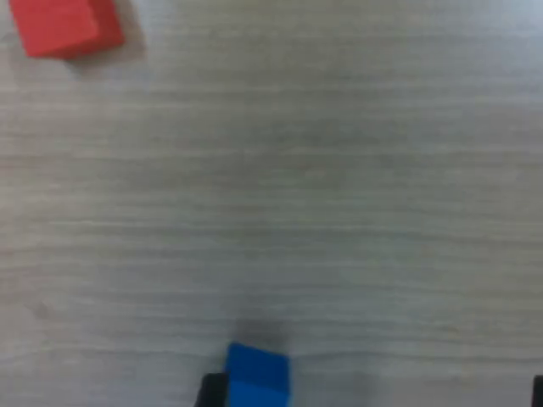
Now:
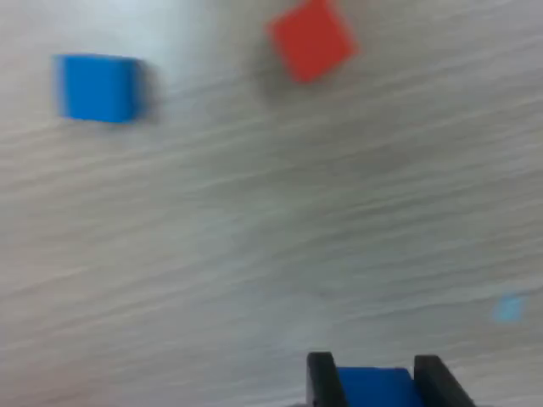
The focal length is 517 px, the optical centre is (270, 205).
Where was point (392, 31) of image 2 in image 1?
[165, 28]
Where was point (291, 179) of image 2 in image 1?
[24, 168]
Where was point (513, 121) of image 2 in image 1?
[282, 169]
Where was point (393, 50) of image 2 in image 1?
[163, 50]
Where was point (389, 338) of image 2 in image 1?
[111, 379]
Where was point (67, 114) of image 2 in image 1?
out of view
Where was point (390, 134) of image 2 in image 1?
[147, 146]
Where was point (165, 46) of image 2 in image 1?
out of view
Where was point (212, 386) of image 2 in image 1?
out of view
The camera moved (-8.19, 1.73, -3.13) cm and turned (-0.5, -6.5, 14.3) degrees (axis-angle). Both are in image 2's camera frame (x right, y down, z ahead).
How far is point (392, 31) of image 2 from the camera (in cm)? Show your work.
In image 1: (165, 28)
Lens distortion: small
Without the rotation = (165, 28) rotated by (0.5, 6.5, -14.3) degrees = (184, 50)
Parallax in x = 184 − 392 = -208 px
Pixels from centre = 184 − 270 = -86 px
Depth = (focal length × move right − pixels from centre × move ahead) / parallax = (517 × (-8.19) − (-86) × (-3.13)) / (-208) = (-4234.23 − 269.18) / (-208) = -4503.41 / (-208) = 21.7 cm
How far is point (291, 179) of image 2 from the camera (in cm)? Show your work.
In image 1: (24, 168)
Lens distortion: small
Without the rotation = (24, 168) rotated by (0.5, 6.5, -14.3) degrees = (90, 217)
Parallax in x = 90 − 291 = -201 px
Pixels from centre = 90 − 270 = -180 px
Depth = (focal length × move right − pixels from centre × move ahead) / parallax = (517 × (-8.19) − (-180) × (-3.13)) / (-201) = (-4234.23 − 563.4) / (-201) = -4797.63 / (-201) = 23.9 cm
